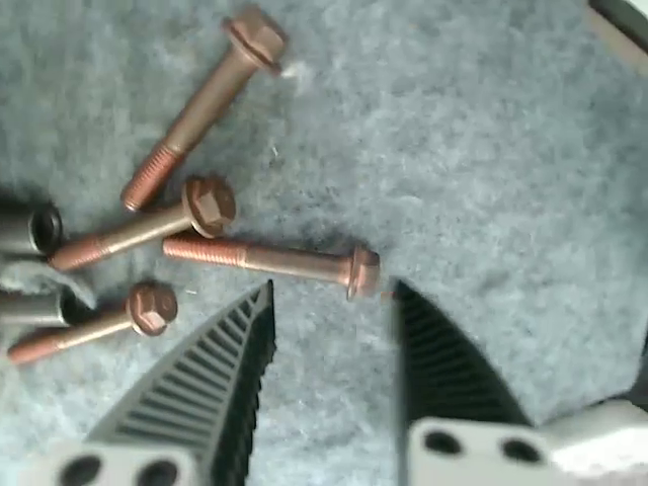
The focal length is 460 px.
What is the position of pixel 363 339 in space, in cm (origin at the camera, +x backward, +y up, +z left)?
(-17.5, -3.8, -1.6)

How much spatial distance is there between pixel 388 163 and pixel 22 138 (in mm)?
121

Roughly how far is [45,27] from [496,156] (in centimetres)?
14.3

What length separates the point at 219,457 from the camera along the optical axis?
0.256 feet

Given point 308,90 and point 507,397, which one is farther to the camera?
point 308,90

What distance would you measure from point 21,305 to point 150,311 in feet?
0.157

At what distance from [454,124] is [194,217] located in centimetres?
8.6

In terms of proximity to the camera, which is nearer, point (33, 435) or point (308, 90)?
point (308, 90)

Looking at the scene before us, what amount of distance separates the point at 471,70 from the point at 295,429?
6.13 inches

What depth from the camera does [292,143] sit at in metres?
0.147

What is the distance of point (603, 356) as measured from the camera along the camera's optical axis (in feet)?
0.560

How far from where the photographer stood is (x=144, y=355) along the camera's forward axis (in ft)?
0.619

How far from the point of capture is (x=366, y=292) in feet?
0.526

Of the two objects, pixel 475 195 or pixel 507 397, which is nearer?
pixel 507 397

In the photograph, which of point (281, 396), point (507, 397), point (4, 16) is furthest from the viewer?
point (281, 396)

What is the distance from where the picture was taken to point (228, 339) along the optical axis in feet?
0.348

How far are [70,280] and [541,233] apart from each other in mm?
166

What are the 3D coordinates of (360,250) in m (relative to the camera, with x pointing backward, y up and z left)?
(-0.156, -0.003, -0.013)

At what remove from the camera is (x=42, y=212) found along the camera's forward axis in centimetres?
15.5

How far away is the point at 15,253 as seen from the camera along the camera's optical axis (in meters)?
0.154

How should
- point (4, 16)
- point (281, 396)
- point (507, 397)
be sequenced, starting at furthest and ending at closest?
point (281, 396), point (4, 16), point (507, 397)

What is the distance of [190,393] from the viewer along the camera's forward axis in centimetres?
9.1

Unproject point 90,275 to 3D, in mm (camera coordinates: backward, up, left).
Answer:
(-172, -13, 87)
